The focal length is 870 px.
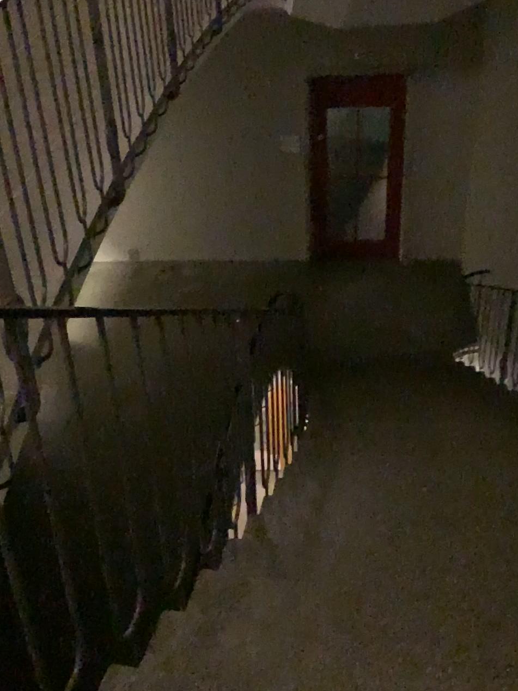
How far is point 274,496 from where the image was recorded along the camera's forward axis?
3.51m

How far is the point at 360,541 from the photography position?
293cm

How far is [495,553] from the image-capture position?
9.53ft

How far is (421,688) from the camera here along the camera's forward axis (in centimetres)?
187

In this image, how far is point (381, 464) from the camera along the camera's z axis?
4.20m

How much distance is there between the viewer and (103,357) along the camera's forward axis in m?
2.14

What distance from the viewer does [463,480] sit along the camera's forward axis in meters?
3.88

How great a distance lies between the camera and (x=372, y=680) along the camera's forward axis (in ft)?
6.24

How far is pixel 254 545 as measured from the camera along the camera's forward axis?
283cm
